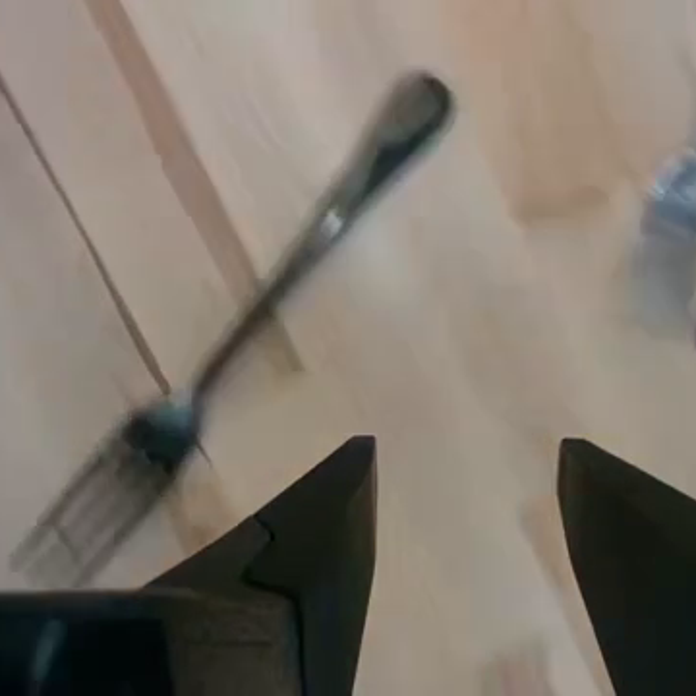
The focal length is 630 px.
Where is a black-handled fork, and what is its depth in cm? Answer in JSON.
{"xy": [118, 486], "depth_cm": 21.5}
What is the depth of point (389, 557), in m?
0.228
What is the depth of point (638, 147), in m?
0.220
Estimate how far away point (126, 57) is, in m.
0.199
